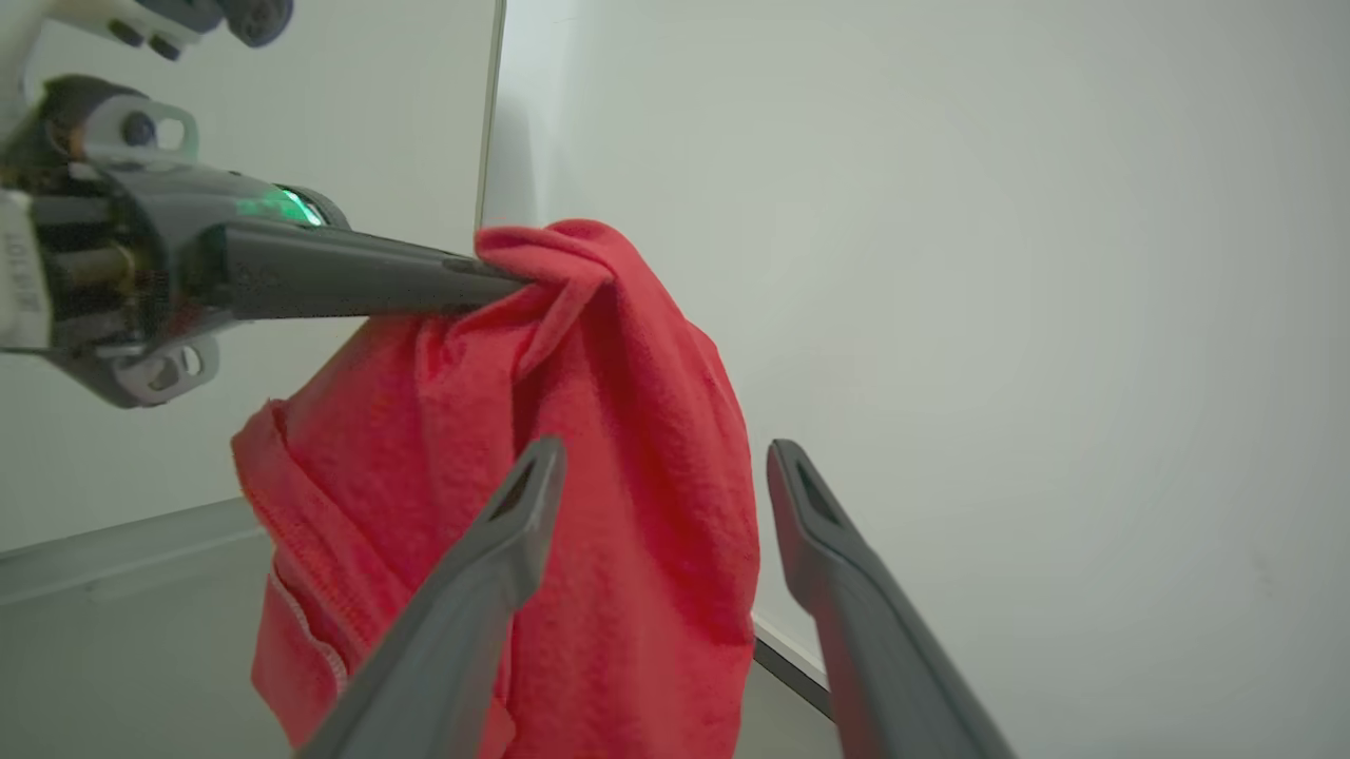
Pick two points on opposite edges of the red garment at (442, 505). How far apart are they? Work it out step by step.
Real size ≈ 13.3 cm
Edges: (263, 521), (750, 480)
Size in pixels = √((750 - 263)² + (521 - 480)²) = 489 px
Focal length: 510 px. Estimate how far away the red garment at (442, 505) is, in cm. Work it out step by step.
Distance from the camera = focal length × real size / size in pixels = 510 × 13.3 / 489 = 13.9 cm
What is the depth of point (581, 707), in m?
0.143
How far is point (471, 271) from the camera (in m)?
0.138
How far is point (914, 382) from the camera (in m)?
0.575
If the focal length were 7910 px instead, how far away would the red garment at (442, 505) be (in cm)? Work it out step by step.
Distance from the camera = focal length × real size / size in pixels = 7910 × 13.3 / 489 = 215.1 cm
